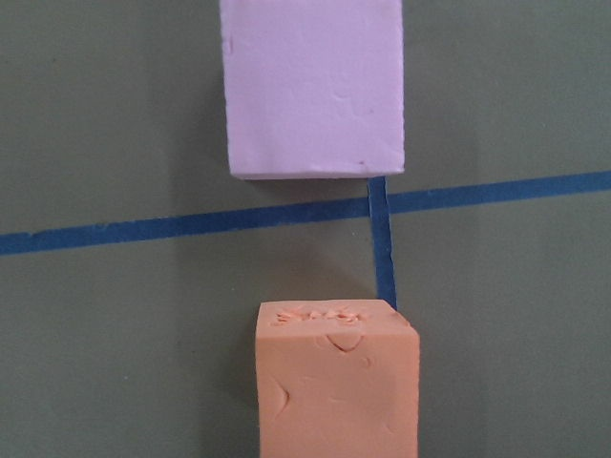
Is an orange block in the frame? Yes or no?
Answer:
Yes.
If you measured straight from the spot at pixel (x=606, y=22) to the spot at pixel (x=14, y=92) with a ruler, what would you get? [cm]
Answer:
28.2 cm.
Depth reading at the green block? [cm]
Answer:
Not in this picture.
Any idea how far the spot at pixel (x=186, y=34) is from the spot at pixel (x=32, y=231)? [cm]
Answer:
11.4 cm.
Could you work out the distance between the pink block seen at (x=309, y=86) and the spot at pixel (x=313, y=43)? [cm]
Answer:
1.4 cm.
